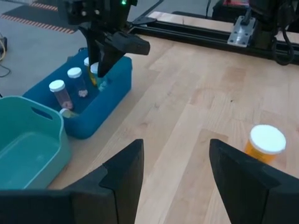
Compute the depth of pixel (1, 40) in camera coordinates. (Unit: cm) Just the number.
238
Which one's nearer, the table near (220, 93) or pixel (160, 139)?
pixel (160, 139)
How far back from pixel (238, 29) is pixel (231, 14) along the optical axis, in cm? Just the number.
130
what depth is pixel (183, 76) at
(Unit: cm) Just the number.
47
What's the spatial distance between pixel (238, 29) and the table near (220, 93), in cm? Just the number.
27
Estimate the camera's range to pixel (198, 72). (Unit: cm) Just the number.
48
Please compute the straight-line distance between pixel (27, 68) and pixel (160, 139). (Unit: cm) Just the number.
217
